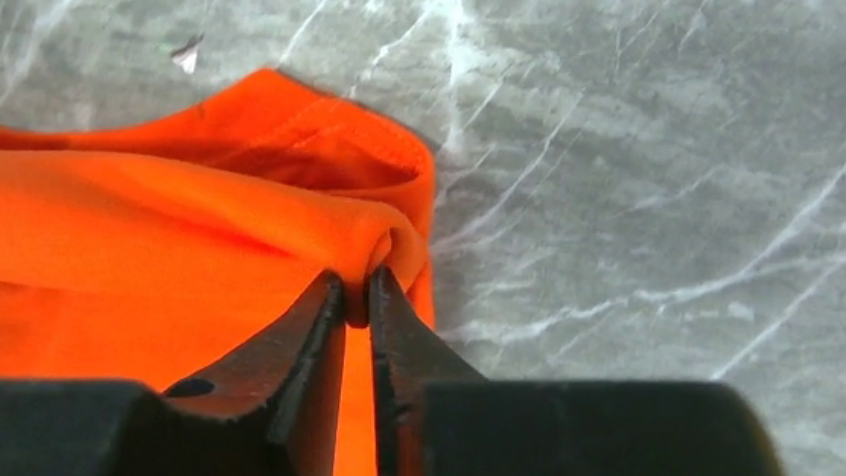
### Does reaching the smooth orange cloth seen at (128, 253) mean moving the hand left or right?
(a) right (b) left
b

